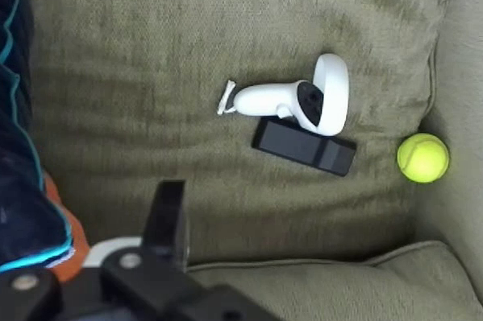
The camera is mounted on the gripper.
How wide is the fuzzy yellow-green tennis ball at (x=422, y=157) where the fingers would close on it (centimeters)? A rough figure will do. 6
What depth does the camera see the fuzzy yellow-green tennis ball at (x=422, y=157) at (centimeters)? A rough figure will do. 74
